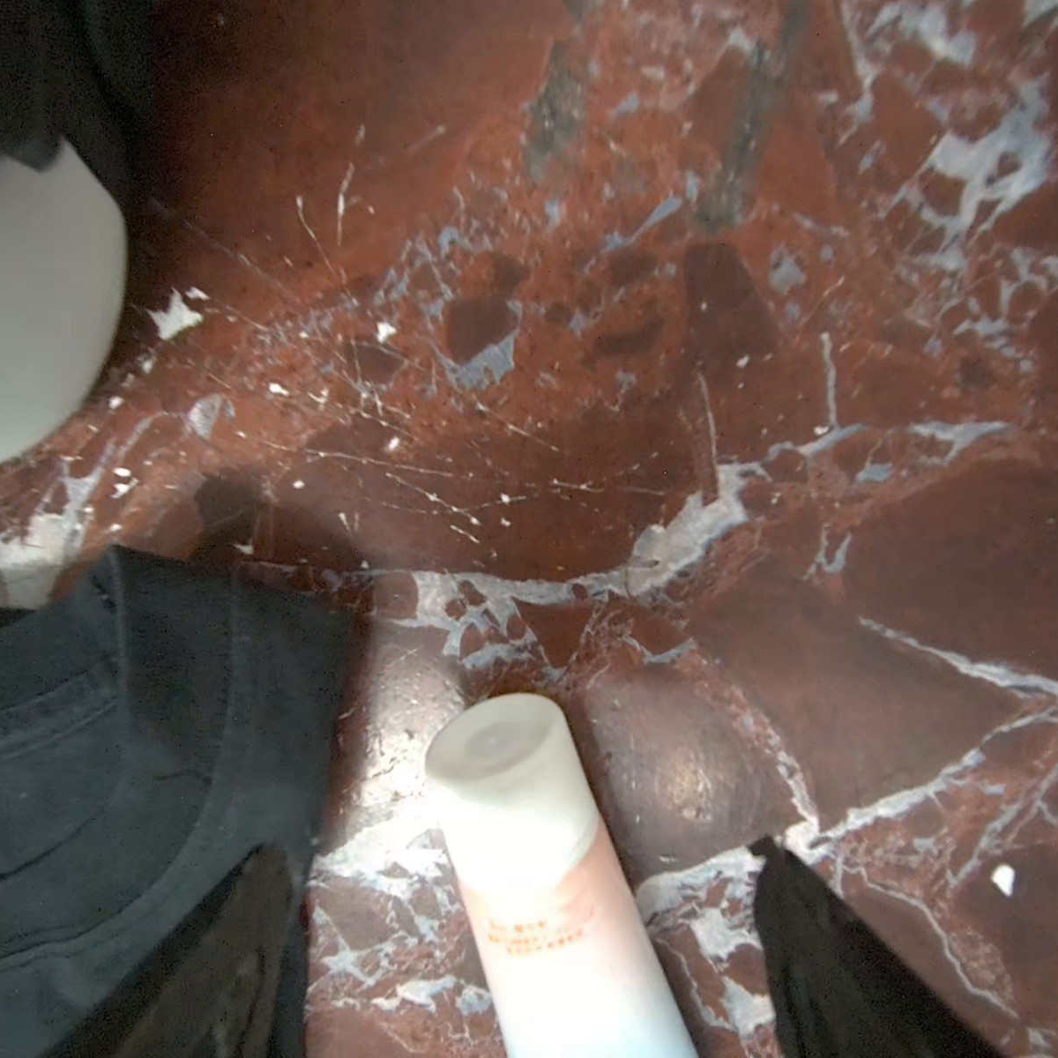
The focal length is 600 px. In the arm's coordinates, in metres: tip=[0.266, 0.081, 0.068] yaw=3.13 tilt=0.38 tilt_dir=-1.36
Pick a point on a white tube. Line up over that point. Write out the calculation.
White tube: at (577, 986)
Spot straight below the gripper: (517, 779)
Offset right in the picture ≈ 0.012 m
Offset up in the picture ≈ -0.041 m
Picture right, in the arm's axes = (cos(yaw), sin(yaw)) = (cos(3.13), sin(3.13)) = (-1.000, 0.012)
Picture up, in the arm's axes = (-sin(yaw), cos(yaw)) = (-0.012, -1.000)
Move = offset right · picture right + offset up · picture up = 0.012 · (-1.000, 0.012) + (-0.041) · (-0.012, -1.000) = (-0.012, 0.041) m
Goal = tip + move = (0.266, 0.081) + (-0.012, 0.041) = (0.254, 0.122) m
Length of the move = √((-0.012)² + 0.041²) = 0.043 m
Lined up before moving (within 0.02 m)? 0.043 ≥ 0.02, so no
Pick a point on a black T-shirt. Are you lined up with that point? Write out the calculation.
Black T-shirt: at (85, 747)
Spot straight below the gripper: (517, 779)
Offset right in the picture ≈ -0.095 m
Offset up in the picture ≈ 0.004 m
Picture right, in the arm's axes = (cos(yaw), sin(yaw)) = (cos(3.13), sin(3.13)) = (-1.000, 0.012)
Picture up, in the arm's axes = (-sin(yaw), cos(yaw)) = (-0.012, -1.000)
Move = offset right · picture right + offset up · picture up = -0.095 · (-1.000, 0.012) + 0.004 · (-0.012, -1.000) = (0.095, -0.005) m
Goal = tip + move = (0.266, 0.081) + (0.095, -0.005) = (0.361, 0.076) m
Length of the move = √(0.095² + (-0.005)²) = 0.095 m
Lined up (within 0.02 m)? 0.095 ≥ 0.02, so no
